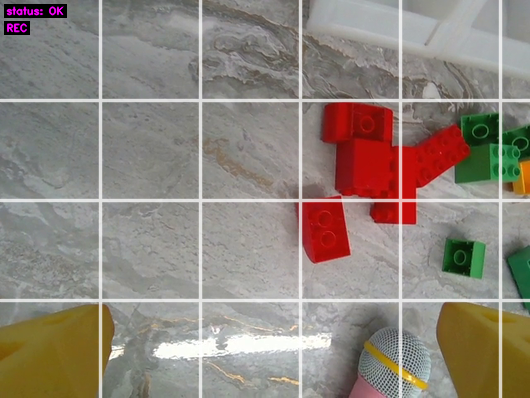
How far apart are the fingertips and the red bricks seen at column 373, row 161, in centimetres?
19.1

